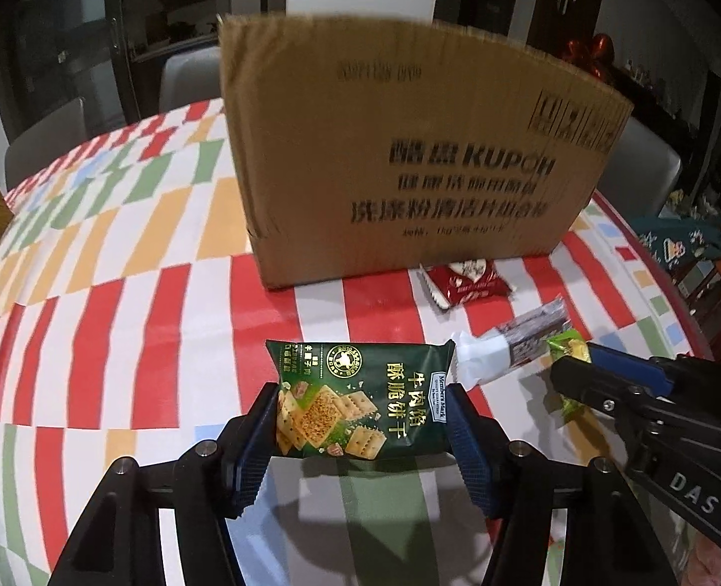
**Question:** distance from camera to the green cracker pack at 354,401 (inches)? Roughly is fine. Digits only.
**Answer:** 4

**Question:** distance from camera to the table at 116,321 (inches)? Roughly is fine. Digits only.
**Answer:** 6

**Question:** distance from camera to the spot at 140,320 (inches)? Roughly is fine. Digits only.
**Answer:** 6

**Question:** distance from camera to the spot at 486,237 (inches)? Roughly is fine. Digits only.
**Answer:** 7

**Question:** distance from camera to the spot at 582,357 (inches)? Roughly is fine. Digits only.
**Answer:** 5

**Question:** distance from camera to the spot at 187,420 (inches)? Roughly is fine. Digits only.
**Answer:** 5

